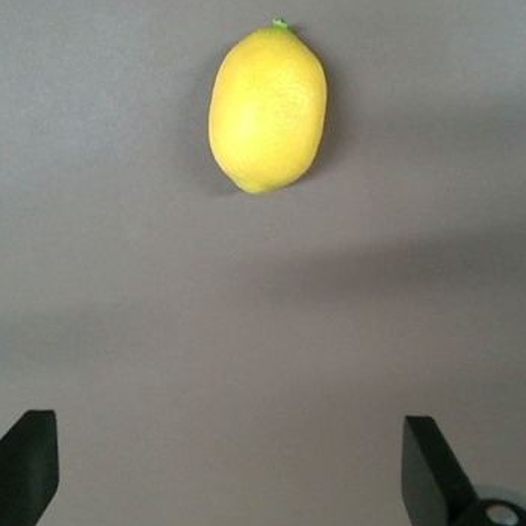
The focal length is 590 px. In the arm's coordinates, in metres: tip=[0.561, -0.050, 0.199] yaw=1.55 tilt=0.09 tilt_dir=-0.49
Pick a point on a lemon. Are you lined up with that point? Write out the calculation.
Lemon: pixel (268, 106)
Where the gripper would land: (264, 268)
Gap right in the image ≈ 0.007 m
Gap up in the image ≈ 0.097 m
Image right, in the arm's axes = (cos(yaw), sin(yaw)) = (cos(1.55), sin(1.55)) = (0.021, 1.000)
Image up, in the arm's axes = (-sin(yaw), cos(yaw)) = (-1.000, 0.021)
Move = gap right × image right + gap up × image up = 0.007 × (0.021, 1.000) + 0.097 × (-1.000, 0.021) = (-0.097, 0.009) m
Target = tip + move = (0.561, -0.050) + (-0.097, 0.009) = (0.464, -0.041) m
Length of the move = √((-0.097)² + 0.009²) = 0.097 m
Lined up (within 0.02 m)? 0.097 ≥ 0.02, so no
